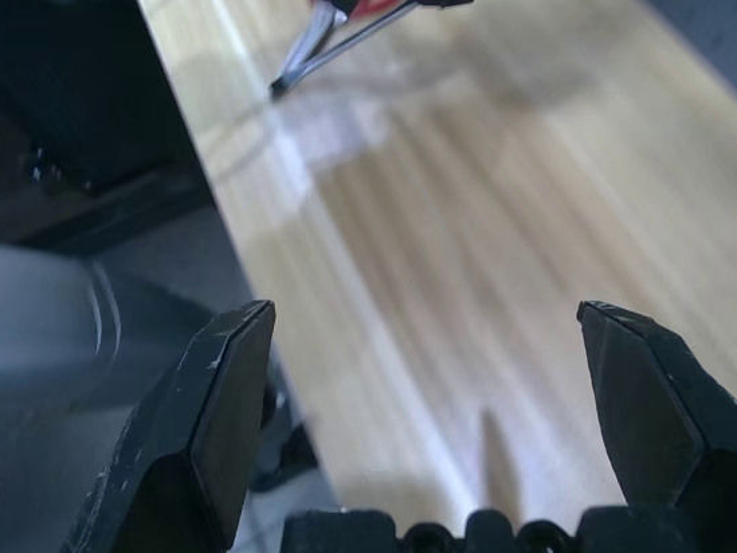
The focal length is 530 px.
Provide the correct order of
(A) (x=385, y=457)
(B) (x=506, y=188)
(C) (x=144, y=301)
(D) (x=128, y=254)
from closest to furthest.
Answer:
1. (A) (x=385, y=457)
2. (B) (x=506, y=188)
3. (C) (x=144, y=301)
4. (D) (x=128, y=254)

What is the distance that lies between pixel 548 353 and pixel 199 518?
0.634 ft

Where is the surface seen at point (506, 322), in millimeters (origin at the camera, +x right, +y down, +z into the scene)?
(67, 22, 252)

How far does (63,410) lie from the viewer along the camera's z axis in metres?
0.359

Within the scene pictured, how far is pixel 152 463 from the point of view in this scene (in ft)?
0.251

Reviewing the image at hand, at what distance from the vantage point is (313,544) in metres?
0.058

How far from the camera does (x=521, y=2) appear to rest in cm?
34.5

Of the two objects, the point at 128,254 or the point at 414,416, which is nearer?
the point at 414,416

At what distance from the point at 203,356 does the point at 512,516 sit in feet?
0.559

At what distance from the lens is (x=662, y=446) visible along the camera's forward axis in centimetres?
8.6

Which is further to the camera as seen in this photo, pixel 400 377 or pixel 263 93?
pixel 263 93

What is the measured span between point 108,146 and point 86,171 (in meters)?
0.067

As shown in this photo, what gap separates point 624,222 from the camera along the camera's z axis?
26.8cm

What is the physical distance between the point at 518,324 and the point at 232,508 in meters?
0.185

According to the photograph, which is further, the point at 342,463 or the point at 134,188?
the point at 134,188

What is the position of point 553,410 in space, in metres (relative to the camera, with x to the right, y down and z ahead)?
(0.083, 0.059, 0.233)

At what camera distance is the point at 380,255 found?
0.275 meters

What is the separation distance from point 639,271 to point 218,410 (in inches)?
9.07

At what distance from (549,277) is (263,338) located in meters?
0.180

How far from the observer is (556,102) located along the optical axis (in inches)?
12.07

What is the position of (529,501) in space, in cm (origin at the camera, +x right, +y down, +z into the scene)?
(6.8, 9.4, 21.8)

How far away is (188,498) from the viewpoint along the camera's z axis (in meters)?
0.083

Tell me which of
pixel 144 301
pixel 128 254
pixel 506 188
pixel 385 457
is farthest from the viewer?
pixel 128 254
